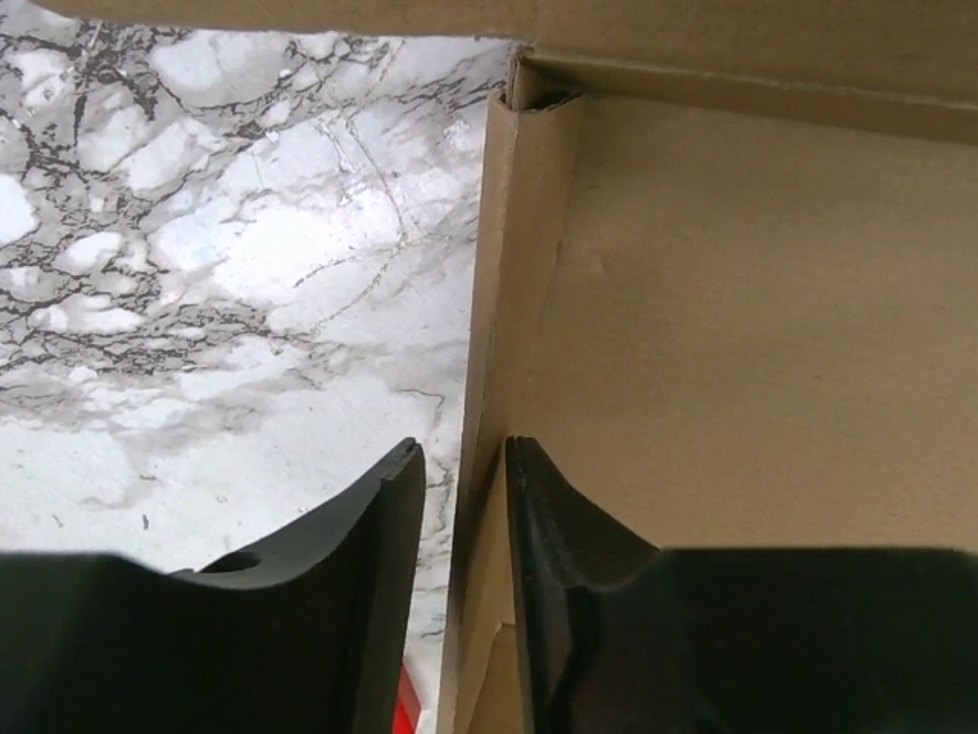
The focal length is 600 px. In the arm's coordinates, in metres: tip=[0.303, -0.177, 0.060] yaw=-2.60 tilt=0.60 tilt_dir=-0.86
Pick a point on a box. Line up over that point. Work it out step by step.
Box: at (725, 306)
Spot straight below the gripper: (465, 449)
Gap right in the image ≈ 0.066 m
Gap up in the image ≈ 0.033 m
Image right, in the arm's axes = (cos(yaw), sin(yaw)) = (cos(-2.60), sin(-2.60)) = (-0.857, -0.516)
Image up, in the arm's axes = (-sin(yaw), cos(yaw)) = (0.516, -0.857)
Move = gap right · image right + gap up · image up = 0.066 · (-0.857, -0.516) + 0.033 · (0.516, -0.857) = (-0.040, -0.062) m
Target = tip + move = (0.303, -0.177) + (-0.040, -0.062) = (0.263, -0.239) m
Distance to move = √((-0.040)² + (-0.062)²) = 0.074 m
Lined up before moving (within 0.02 m)? 0.074 ≥ 0.02, so no
